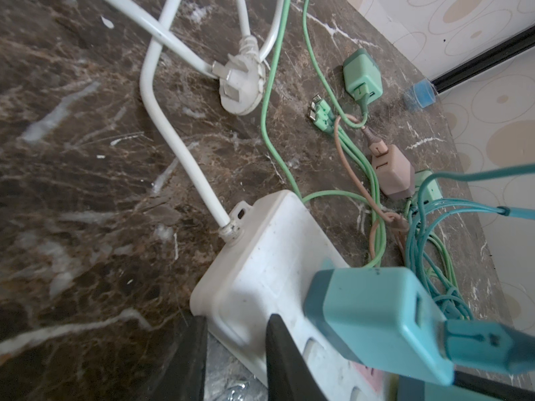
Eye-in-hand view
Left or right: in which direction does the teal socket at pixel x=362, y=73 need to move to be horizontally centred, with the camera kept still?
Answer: left
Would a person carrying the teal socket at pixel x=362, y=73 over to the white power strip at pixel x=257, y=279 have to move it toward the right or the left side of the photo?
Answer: left
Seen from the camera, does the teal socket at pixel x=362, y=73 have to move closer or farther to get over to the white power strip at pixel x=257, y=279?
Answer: closer
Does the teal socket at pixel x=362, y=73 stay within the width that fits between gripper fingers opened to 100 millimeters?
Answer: yes
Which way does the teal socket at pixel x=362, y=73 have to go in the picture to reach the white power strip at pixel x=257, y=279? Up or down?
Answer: down
